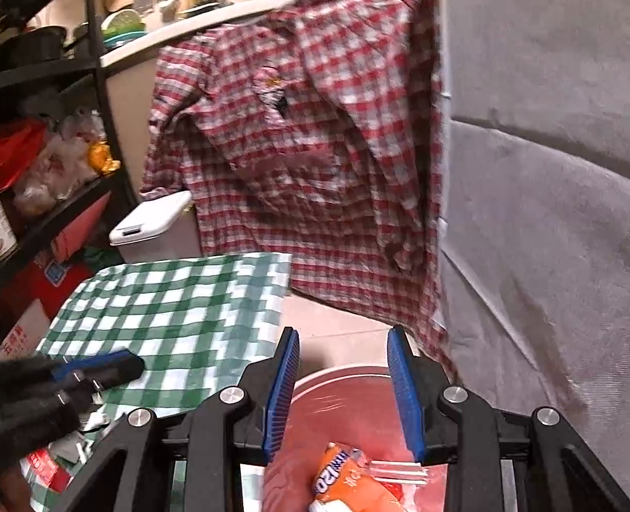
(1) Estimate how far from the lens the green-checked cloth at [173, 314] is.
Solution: 444 mm from the camera.
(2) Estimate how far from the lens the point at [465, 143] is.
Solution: 332 mm from the camera.
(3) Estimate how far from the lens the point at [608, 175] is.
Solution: 119 mm from the camera.
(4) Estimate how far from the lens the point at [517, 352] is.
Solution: 253 mm from the camera.
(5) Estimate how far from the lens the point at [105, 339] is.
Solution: 410 mm from the camera.
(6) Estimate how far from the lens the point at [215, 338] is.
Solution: 385 mm from the camera.
